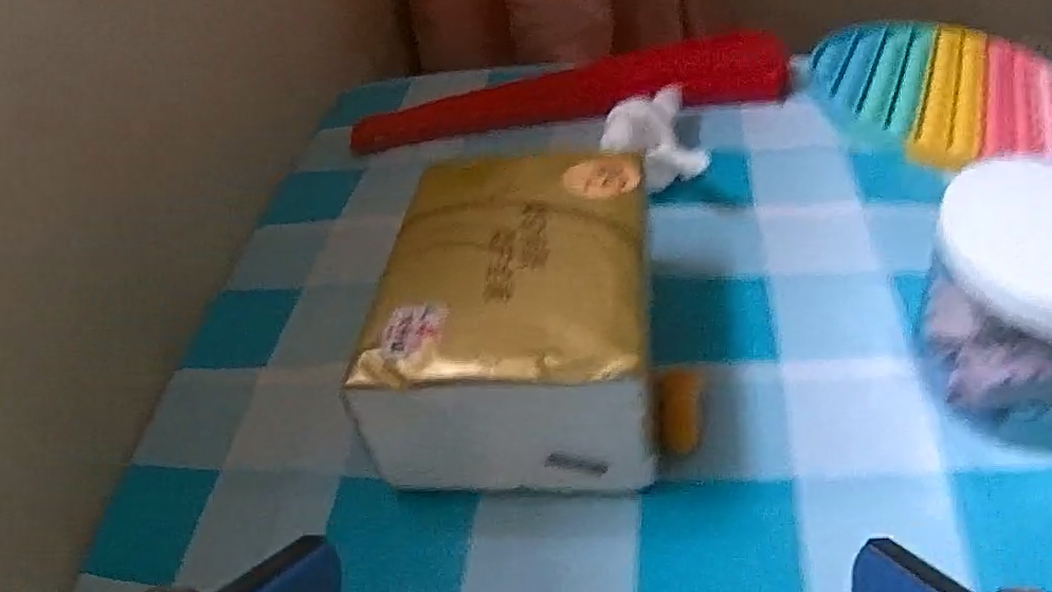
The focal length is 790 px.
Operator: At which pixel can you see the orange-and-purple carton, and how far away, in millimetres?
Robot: not in frame
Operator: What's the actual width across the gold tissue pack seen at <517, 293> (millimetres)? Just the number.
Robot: 95
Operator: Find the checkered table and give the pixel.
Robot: <712, 548>
